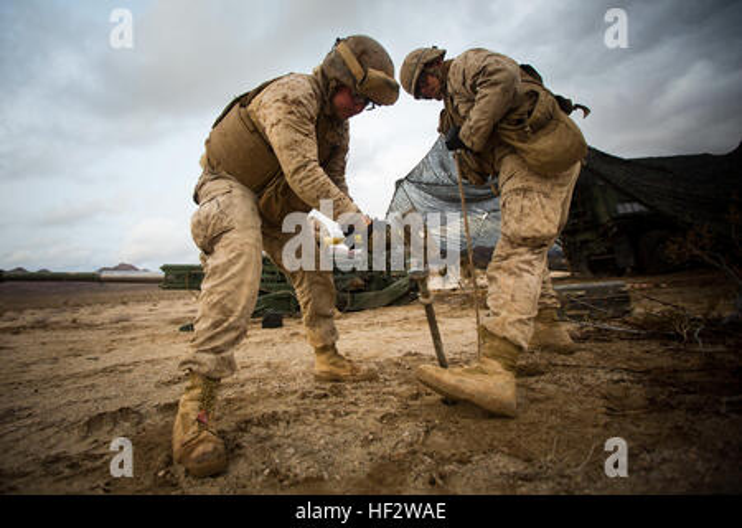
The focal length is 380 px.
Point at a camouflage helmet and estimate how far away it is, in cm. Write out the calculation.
Pixel: (363, 68)
Edge pixels: (333, 47), (398, 94)
Apparent size = √((398 - 333)² + (94 - 47)²) = 80 px
True size ≈ 31.7 cm
Depth = focal length × true size / apparent size = 380 × 31.7 / 80 = 150.6 cm
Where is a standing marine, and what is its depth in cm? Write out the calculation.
Pixel: (528, 205)
Edge pixels: (495, 53), (515, 413)
Apparent size = √((515 - 495)² + (413 - 53)²) = 361 px
True size ≈ 134.8 cm
Depth = focal length × true size / apparent size = 380 × 134.8 / 361 = 141.9 cm
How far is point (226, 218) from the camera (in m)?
1.32
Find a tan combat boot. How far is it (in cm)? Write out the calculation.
Pixel: (198, 429)
Edge pixels: (195, 373), (200, 476)
Apparent size = √((200 - 195)² + (476 - 373)²) = 103 px
True size ≈ 29.7 cm
Depth = focal length × true size / apparent size = 380 × 29.7 / 103 = 109.6 cm
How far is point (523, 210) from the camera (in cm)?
144.3
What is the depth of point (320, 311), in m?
1.84
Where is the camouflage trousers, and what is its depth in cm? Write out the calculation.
Pixel: (241, 276)
Edge pixels: (223, 174), (234, 370)
Apparent size = √((234 - 223)² + (370 - 174)²) = 196 px
True size ≈ 66.7 cm
Depth = focal length × true size / apparent size = 380 × 66.7 / 196 = 129.3 cm
